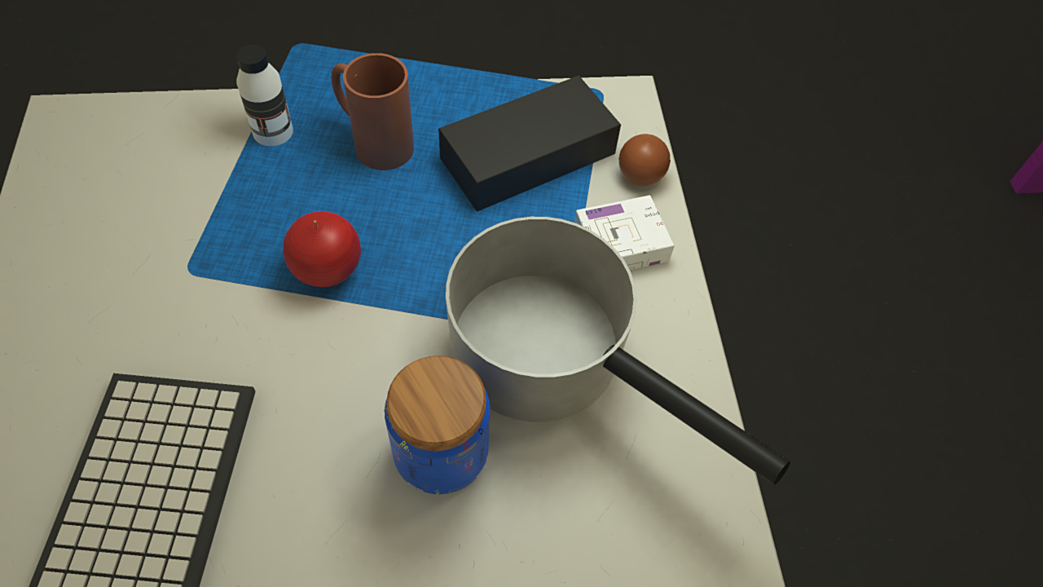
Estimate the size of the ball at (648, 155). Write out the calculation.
True span: about 5.5 cm
Edges: (626, 178), (663, 141)
Apparent span = sqrt((663 - 626)^2 + (178 - 141)^2) = 52 px
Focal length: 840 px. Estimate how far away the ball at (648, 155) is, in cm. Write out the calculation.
Depth = focal length * true span / apparent span = 840 * 5.5 / 52 = 88.8 cm
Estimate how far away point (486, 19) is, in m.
2.043
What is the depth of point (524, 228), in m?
0.796
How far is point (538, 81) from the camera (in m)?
1.024
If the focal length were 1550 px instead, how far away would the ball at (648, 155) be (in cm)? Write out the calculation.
Depth = focal length * true span / apparent span = 1550 * 5.5 / 52 = 163.9 cm
